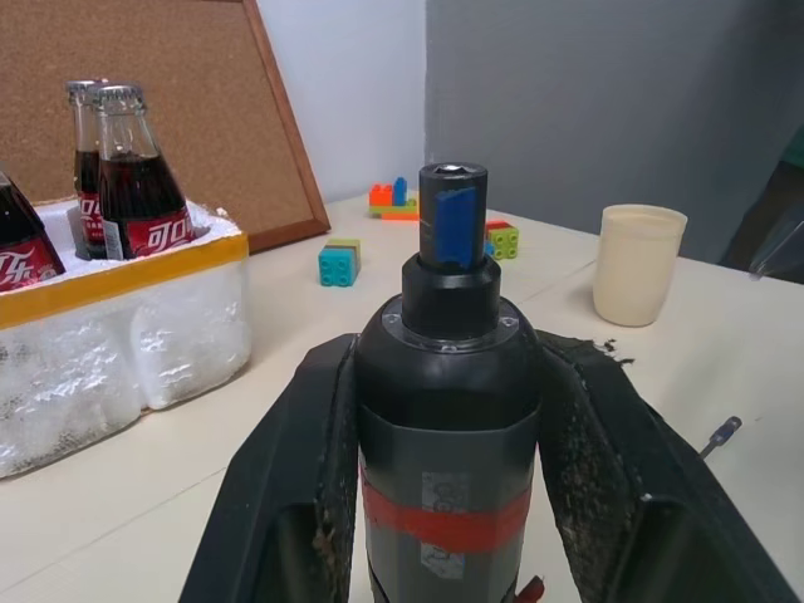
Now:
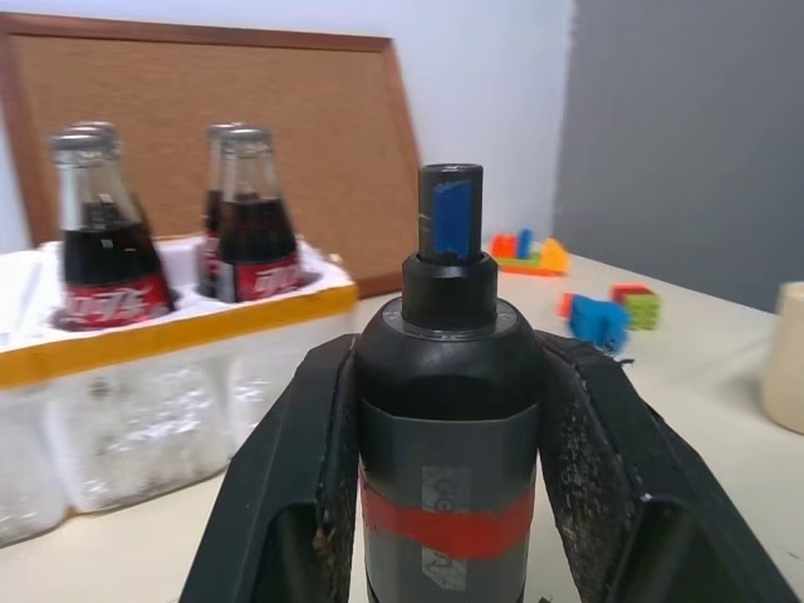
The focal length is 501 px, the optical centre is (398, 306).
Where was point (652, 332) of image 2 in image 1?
[513, 260]
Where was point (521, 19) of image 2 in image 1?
out of view
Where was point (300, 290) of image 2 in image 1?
[193, 243]
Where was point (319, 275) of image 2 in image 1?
[209, 228]
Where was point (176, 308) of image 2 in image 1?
[66, 268]
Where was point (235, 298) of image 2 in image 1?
[125, 255]
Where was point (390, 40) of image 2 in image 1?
out of view
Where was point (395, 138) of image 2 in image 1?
[264, 92]
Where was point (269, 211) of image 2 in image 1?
[149, 169]
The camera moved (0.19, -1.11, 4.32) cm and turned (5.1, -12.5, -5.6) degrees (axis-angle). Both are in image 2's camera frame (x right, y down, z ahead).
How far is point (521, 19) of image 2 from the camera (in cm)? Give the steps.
Same point in image 1: out of view, so can't triangulate
Depth ~ 84.0 cm
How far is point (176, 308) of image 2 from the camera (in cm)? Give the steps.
Same point in image 1: (66, 268)
Lens distortion: small
With the camera's turn undone = (66, 268) rotated by (-5.1, 12.5, 5.6) degrees = (209, 291)
Parallax in x = 209 - 176 = 33 px
Pixels from centre = 209 - 398 = -189 px
Depth = (focal length * move right - pixels from centre * move ahead) / parallax = (501 * 0.19 - (-189) * 4.32) / 33 = (95.19 - (-816.48)) / 33 = 911.67 / 33 = 27.6 cm
